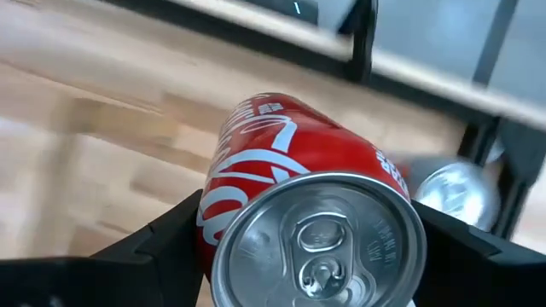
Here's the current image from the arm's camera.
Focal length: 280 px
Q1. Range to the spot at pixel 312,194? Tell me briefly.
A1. I'd say 72 millimetres.

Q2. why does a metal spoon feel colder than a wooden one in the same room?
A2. metal conducts heat away from your hand faster than wood does.

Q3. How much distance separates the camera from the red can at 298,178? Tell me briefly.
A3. Estimated at 70 millimetres.

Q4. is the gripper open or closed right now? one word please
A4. closed

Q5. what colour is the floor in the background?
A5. the floor is a light wooden tan colour.

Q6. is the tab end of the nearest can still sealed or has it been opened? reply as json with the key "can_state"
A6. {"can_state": "sealed"}

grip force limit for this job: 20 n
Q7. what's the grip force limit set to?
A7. the grip force limit is 20 n.

